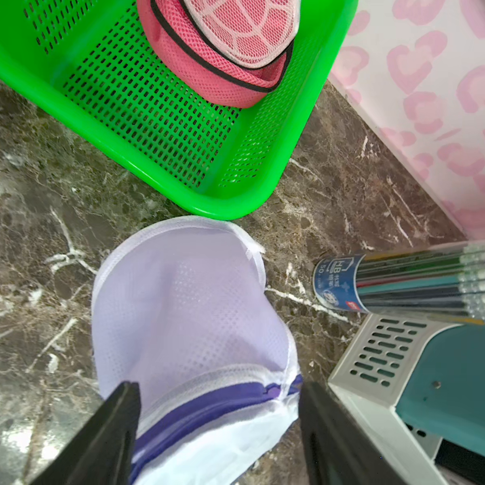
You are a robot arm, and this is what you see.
Q: How much approach distance remains between the fingertips and the green basket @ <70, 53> in cm? Just the number.
A: 27.2
Q: How should I move, left or right, to get my gripper in line with the green basket?
A: left
Q: How far do the arm's fingertips sit from the laundry bag @ <229, 85> in cm? Just the number.
A: 31.9
Q: Before grasping, in my camera's picture, do I need to go up or down to point straight at the green basket?
A: up
